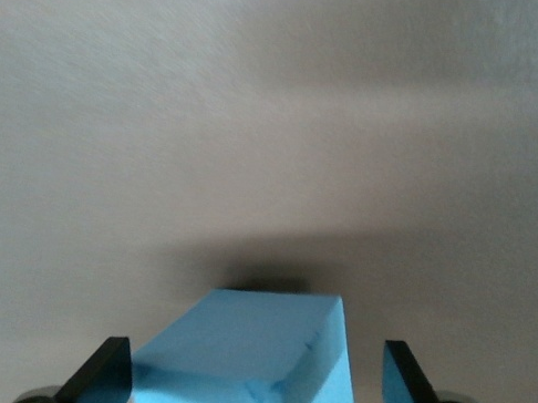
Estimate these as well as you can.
At which pixel can you see the small light sky-blue matte cube, and how far away, in m? It may not be in the frame, in which case answer None.
Answer:
(248, 381), 0.124 m
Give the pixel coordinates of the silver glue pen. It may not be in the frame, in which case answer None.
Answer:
None
